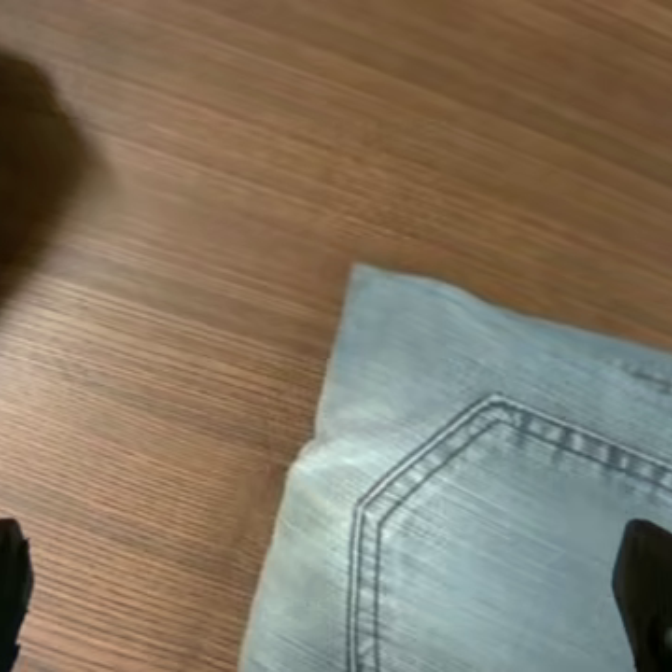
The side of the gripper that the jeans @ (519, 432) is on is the right.
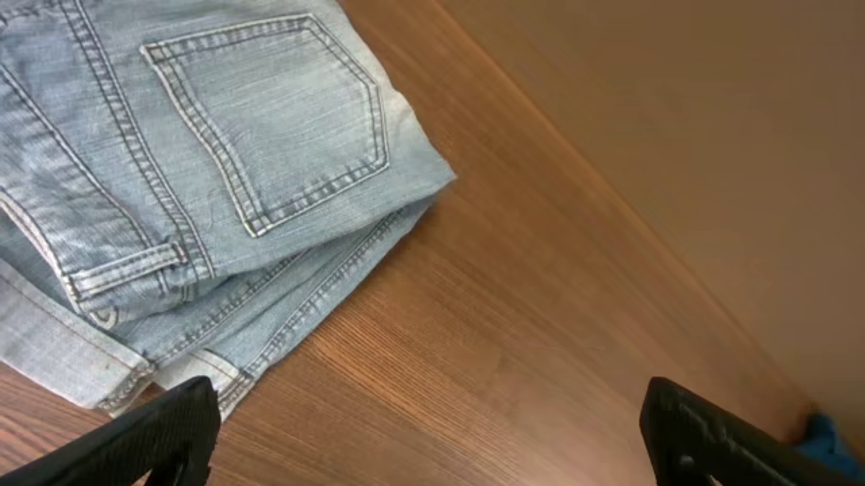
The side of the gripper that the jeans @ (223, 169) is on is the left.
